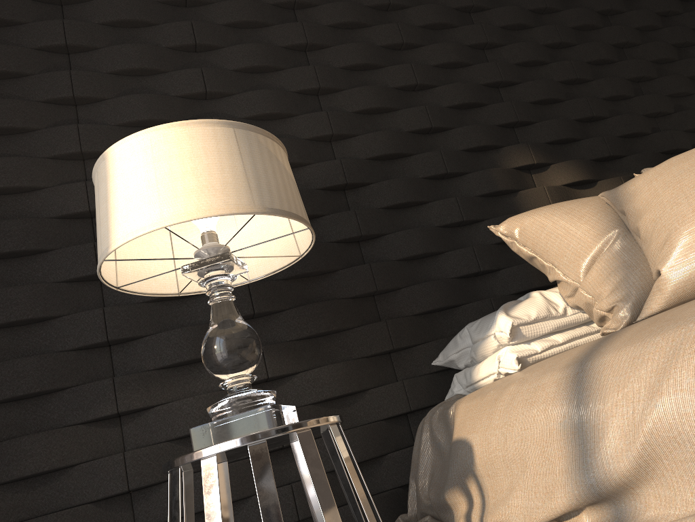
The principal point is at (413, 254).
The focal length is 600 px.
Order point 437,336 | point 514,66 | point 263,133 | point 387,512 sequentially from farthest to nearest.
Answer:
point 514,66
point 437,336
point 387,512
point 263,133

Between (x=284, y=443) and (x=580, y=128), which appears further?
(x=580, y=128)

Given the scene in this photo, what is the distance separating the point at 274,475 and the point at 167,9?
5.35 ft

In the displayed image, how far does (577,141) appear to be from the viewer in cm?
256

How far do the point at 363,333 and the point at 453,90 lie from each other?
109cm

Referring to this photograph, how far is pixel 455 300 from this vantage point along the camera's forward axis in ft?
6.74

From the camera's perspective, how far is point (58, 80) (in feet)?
6.13

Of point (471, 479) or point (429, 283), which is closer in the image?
point (471, 479)

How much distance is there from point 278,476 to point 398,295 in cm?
67

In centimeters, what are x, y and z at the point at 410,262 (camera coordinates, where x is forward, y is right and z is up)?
(208, -1, -3)

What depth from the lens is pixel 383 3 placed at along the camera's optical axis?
246 cm

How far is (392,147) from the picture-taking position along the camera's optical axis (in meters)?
2.19

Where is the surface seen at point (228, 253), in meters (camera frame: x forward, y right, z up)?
(1.28, -0.40, 0.00)

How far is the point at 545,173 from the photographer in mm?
2444

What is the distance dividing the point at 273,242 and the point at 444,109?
3.58 feet

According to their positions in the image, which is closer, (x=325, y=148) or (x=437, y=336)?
(x=437, y=336)

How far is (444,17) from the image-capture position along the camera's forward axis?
8.31 feet

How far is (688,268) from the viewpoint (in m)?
1.19

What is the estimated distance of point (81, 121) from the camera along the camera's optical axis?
1.89 metres

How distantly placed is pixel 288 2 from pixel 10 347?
153cm

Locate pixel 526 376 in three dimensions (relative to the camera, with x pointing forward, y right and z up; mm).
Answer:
(1332, 252, -270)

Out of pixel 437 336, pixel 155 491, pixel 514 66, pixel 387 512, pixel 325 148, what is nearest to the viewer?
pixel 155 491

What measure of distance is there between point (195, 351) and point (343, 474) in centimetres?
63
